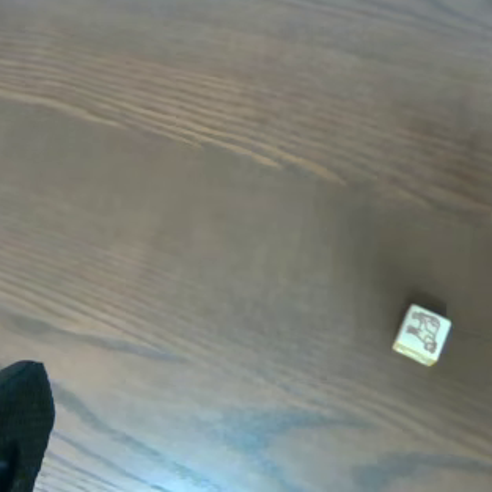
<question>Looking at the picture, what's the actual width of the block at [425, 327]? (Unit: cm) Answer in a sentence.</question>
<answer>Side to side, the width of the block at [425, 327] is about 3.1 cm.</answer>
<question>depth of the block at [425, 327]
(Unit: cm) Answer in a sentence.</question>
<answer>Seen from the camera, the block at [425, 327] lies at a depth of 36.2 cm.</answer>
